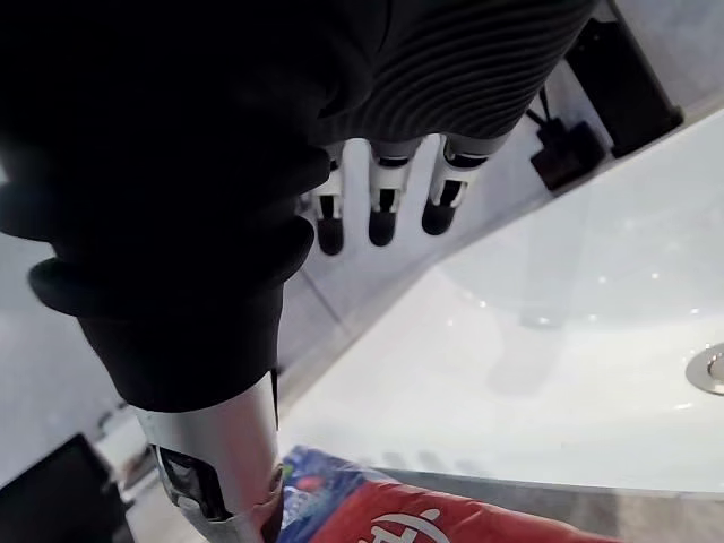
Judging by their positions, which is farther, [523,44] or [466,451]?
[466,451]

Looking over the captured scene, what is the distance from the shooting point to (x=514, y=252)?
1.155 ft

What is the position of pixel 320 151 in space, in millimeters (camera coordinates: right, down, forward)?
(-6, -25, 64)

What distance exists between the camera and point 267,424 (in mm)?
81

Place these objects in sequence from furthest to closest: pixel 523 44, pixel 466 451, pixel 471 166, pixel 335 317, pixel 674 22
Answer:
1. pixel 335 317
2. pixel 674 22
3. pixel 466 451
4. pixel 471 166
5. pixel 523 44

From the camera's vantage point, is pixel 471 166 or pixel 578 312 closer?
pixel 471 166

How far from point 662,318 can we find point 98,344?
34.0 centimetres

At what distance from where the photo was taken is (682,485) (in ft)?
0.477

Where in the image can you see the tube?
(385, 509)

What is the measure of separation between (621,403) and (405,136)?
234 mm

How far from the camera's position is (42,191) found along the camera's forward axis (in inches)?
1.86

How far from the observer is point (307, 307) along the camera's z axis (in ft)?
2.811

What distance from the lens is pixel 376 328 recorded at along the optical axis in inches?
14.68

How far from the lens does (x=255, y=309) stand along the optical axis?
6.5cm

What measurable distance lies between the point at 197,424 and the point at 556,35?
10.5 centimetres

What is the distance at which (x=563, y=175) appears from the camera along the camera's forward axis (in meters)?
0.377

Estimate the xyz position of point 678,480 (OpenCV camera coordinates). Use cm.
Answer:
(14.7, 8.8, 15.1)

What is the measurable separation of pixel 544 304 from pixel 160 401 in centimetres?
35.5
